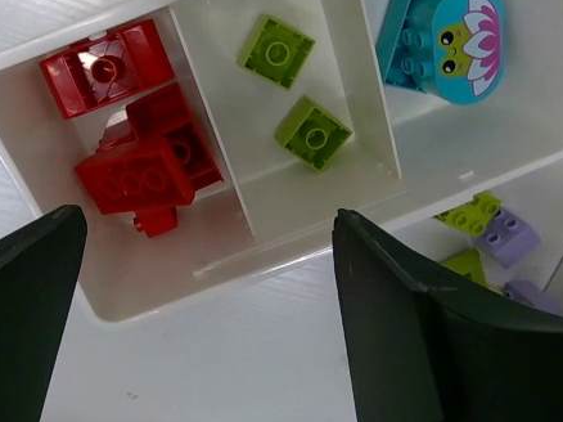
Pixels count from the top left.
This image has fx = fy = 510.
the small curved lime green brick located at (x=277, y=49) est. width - 3 centimetres.
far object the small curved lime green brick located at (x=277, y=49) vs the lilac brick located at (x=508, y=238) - The lilac brick.
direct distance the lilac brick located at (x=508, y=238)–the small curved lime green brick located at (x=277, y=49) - 21 centimetres.
